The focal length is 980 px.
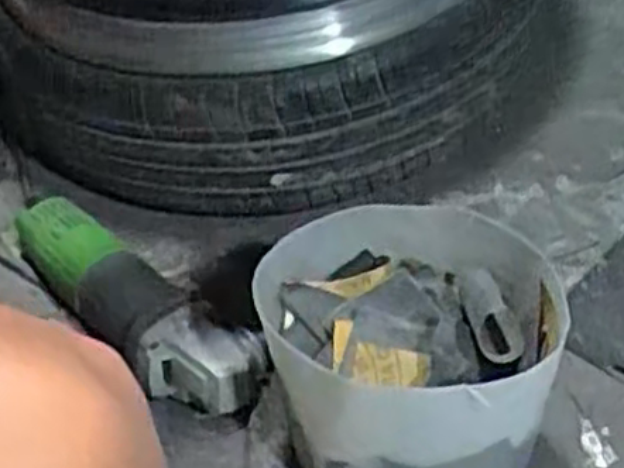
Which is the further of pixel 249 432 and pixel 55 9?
pixel 55 9

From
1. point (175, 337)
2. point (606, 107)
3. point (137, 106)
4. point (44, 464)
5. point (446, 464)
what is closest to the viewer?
point (44, 464)

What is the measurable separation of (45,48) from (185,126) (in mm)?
175

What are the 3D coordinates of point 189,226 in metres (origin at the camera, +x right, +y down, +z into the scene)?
(-0.108, -0.007, 0.868)

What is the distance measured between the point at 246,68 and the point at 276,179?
3.96 inches

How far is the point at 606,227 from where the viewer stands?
2.570 feet

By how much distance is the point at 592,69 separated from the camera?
0.89 m

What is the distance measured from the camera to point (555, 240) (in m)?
0.77

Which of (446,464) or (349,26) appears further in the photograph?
(349,26)

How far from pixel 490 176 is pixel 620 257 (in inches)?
5.36

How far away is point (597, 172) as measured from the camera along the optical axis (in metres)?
0.81

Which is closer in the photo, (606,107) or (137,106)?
(137,106)

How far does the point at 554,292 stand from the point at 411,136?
9.39 inches

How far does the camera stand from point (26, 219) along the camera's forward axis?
0.81 metres

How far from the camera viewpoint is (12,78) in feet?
2.96

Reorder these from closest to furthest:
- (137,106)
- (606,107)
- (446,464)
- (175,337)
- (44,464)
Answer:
(44,464) < (446,464) < (175,337) < (137,106) < (606,107)

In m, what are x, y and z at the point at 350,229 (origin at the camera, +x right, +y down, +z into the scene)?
(0.024, -0.003, 0.617)

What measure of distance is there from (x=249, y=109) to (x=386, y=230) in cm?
18.0

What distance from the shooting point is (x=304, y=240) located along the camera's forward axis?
2.019ft

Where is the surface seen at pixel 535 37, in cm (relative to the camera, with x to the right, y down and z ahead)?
(19.0, -16.8, 83.6)

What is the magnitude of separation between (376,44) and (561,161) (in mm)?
204

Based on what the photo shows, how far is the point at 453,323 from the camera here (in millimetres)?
596

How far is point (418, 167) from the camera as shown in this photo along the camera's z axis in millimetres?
811
